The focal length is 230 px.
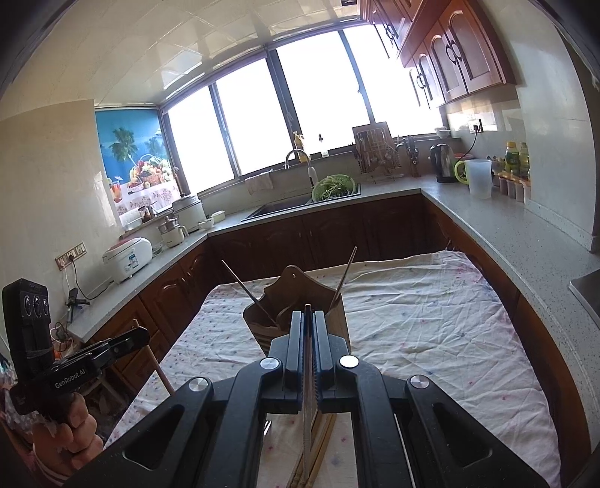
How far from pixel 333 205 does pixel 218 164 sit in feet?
4.718

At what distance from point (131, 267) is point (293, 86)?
6.173 ft

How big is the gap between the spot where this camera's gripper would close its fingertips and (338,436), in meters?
0.248

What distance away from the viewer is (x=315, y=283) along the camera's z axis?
0.341 m

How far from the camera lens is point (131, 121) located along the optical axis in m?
1.447

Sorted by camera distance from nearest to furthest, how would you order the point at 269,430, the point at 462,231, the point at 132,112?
the point at 269,430, the point at 462,231, the point at 132,112

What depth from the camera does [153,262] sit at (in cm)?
126.2

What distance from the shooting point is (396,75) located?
1.371 m

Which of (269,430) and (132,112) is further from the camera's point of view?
(132,112)

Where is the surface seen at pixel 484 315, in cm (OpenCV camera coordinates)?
(34.4, 11.2, 33.4)

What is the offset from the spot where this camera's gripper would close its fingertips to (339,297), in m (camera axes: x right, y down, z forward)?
(0.049, 0.021, 0.203)

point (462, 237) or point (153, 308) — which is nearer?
point (462, 237)

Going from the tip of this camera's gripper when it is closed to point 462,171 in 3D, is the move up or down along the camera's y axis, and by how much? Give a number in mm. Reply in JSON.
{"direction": "up", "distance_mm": 420}

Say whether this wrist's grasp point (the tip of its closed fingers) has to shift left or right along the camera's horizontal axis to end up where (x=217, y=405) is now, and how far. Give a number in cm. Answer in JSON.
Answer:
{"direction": "left", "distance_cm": 3.1}

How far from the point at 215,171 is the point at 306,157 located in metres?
1.033

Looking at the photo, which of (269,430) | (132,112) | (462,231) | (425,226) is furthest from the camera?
(132,112)

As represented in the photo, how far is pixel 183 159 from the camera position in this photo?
2.096 m

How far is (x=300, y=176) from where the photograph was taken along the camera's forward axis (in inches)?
69.33

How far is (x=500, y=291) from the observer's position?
0.408 m

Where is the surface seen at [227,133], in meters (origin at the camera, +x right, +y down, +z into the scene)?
(-0.748, -1.195, 1.900)

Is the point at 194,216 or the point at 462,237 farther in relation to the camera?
the point at 194,216

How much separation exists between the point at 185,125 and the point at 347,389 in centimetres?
267.2

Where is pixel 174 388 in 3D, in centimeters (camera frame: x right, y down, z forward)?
(-28.4, 28.4, 38.5)

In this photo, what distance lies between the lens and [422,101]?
3.999 feet

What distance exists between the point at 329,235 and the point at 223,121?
1584mm

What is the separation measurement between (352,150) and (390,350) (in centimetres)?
165.8

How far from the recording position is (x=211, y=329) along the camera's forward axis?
56.5 cm
